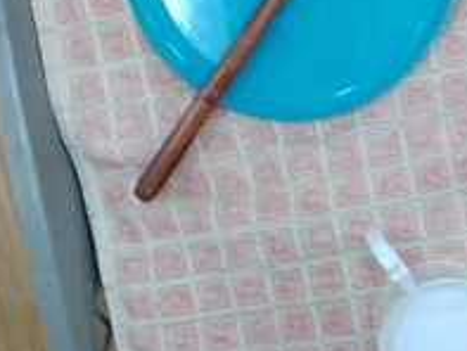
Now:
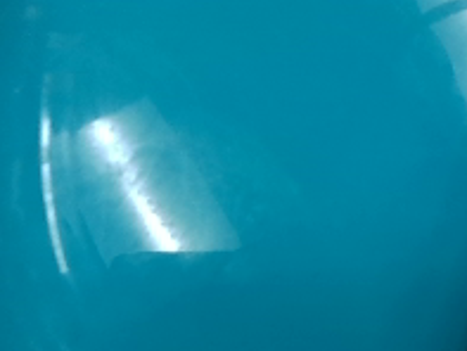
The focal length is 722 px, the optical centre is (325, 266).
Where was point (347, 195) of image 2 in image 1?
out of view
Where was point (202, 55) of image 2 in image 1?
out of view
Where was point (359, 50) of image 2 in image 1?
out of view
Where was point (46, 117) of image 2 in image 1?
out of view
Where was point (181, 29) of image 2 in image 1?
out of view
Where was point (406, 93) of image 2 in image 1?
out of view
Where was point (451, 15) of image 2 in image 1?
out of view
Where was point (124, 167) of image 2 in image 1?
out of view
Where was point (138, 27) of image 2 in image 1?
out of view
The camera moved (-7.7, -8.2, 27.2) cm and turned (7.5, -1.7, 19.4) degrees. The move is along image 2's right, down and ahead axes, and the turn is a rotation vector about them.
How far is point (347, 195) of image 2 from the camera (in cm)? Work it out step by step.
Match in image 1: out of view, so can't triangulate
Depth by eye ≈ 12.0 cm
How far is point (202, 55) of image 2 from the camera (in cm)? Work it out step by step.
Match in image 1: out of view, so can't triangulate
Depth by eye ≈ 12.1 cm
